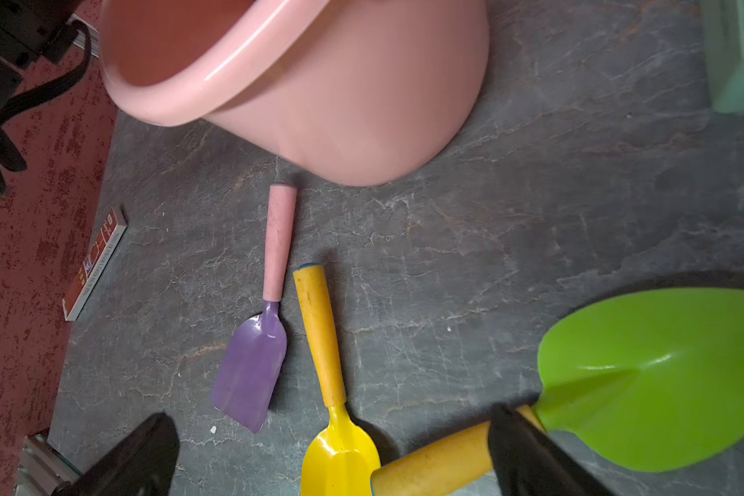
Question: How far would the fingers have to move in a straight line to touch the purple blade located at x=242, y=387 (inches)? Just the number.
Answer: 9.4

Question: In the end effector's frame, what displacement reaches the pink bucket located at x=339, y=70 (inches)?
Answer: right: 0.1; up: 3.3; forward: 4.0

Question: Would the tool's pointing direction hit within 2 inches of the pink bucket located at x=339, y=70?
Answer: No.

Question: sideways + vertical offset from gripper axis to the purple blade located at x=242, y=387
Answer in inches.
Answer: left: 3.2; down: 6.4

